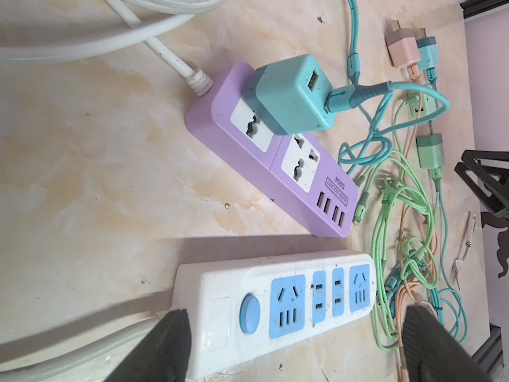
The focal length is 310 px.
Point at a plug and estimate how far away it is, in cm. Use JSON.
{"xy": [403, 37], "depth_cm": 42.0}
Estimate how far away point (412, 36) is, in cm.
43.6
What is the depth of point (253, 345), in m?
0.189
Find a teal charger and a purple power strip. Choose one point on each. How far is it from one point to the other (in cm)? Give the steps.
Teal charger: at (288, 90), depth ≈ 17.6 cm
Purple power strip: at (322, 209), depth ≈ 24.8 cm
Offset in the image plane ≈ 8.0 cm
Depth offset = 24.8 - 17.6 = 7.2 cm
Distance = √(offset in the image plane² + depth offset²) = √(8.0² + 7.2²) = 10.8 cm
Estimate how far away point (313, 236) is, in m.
0.284
